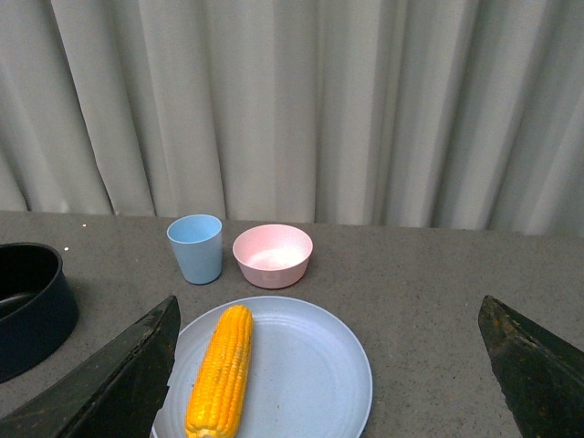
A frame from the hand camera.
Prompt: Looking across the image horizontally, which side of the corn are the gripper fingers on?
Response: Right

Prompt: Compared with the plate at (308, 380), which side is the corn on in the image, left or right?
Response: Left

Prompt: To increase the distance from the plate at (308, 380), which vertical direction in the image should the gripper take?
Response: Up

